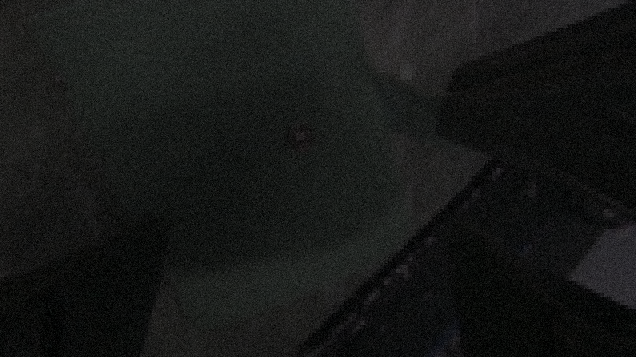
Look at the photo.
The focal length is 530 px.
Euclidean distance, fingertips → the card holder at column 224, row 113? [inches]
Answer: 1.5 in
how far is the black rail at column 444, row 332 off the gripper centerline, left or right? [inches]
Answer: Right 2.7 in
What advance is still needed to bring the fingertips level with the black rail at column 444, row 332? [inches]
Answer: 1.1 in
